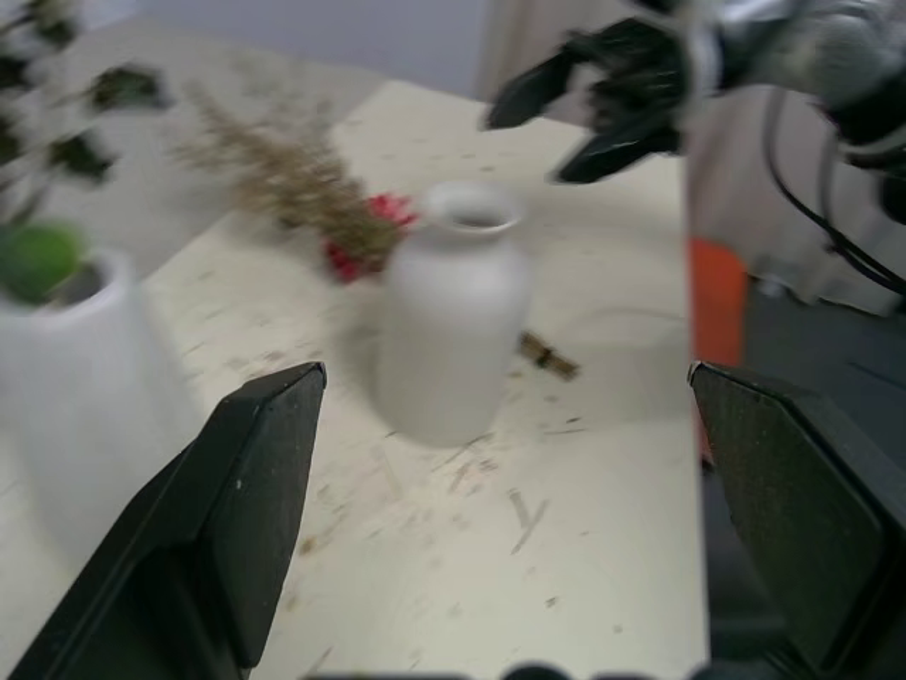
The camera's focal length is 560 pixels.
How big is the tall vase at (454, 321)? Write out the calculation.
Actual size ≈ 14.2 cm
Edge pixels: (444, 444), (466, 182)
Size in pixels = √((466 - 444)² + (444 - 182)²) = 263 px
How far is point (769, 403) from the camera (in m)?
0.079
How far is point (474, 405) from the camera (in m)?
0.298
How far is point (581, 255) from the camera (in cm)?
48.7
